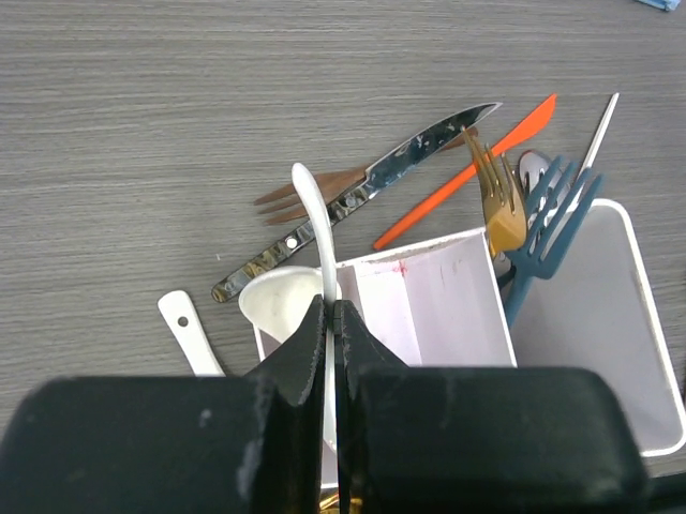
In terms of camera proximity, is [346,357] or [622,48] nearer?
[346,357]

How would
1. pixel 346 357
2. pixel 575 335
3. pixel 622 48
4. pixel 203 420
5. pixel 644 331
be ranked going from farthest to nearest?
1. pixel 622 48
2. pixel 575 335
3. pixel 644 331
4. pixel 346 357
5. pixel 203 420

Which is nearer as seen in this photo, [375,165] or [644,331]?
[644,331]

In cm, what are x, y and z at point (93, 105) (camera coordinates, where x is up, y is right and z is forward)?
(9.7, -15.8, 26.2)

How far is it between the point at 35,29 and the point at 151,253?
161mm

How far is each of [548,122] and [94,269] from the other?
32.8 centimetres

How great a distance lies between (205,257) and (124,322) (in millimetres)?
60

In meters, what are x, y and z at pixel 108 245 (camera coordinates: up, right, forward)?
(0.008, -0.142, 0.253)

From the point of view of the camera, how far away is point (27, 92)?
25.7 centimetres

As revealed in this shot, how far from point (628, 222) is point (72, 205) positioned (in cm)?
28.9

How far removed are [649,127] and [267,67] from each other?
29.8 cm

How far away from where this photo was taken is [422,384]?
0.034 m

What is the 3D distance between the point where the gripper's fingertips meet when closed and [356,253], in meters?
0.130

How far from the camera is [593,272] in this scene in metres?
0.176

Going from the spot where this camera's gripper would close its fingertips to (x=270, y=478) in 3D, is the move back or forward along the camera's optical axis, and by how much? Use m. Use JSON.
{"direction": "back", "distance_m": 0.105}

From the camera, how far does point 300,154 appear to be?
280mm

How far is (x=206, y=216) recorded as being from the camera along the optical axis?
0.867 feet

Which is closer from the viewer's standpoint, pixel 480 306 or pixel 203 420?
pixel 203 420

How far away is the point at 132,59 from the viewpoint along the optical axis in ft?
0.886

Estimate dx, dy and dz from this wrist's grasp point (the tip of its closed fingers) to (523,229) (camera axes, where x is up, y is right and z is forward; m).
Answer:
(0.029, 0.068, 0.002)

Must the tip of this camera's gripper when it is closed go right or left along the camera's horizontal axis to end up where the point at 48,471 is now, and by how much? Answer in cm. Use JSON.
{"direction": "left", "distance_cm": 1.8}

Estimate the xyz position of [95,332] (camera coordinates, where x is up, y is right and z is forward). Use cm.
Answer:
(-4.3, -14.6, 24.5)

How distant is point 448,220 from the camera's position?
291 mm

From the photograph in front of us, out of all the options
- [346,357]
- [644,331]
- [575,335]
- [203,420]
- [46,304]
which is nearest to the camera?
[203,420]

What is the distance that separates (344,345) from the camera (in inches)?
3.99

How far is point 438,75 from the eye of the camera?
0.999 ft

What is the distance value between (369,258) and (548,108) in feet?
0.743
